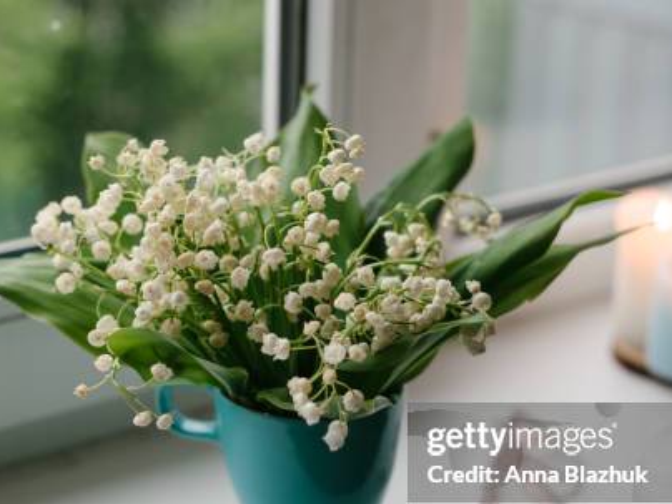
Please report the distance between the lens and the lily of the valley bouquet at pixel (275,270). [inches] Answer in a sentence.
The estimated depth of the lily of the valley bouquet at pixel (275,270) from the camera is 38.6 in.
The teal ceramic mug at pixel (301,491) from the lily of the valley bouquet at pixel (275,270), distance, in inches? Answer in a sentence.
The straight-line distance between the teal ceramic mug at pixel (301,491) and the lily of the valley bouquet at pixel (275,270) is 4.7 in.
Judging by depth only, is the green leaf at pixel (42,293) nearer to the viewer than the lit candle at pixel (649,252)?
Yes
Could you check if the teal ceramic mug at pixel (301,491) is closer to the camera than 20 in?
No
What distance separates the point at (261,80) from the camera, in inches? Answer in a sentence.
The point at (261,80) lies at roughly 48.7 in from the camera.
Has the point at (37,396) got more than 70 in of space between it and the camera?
No
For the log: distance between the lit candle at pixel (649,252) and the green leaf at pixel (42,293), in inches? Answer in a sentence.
distance from the lit candle at pixel (649,252) to the green leaf at pixel (42,293) is roughly 18.0 in
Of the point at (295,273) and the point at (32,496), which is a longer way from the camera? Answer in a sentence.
Depth comparison of the point at (295,273) and the point at (32,496): the farther is the point at (32,496).
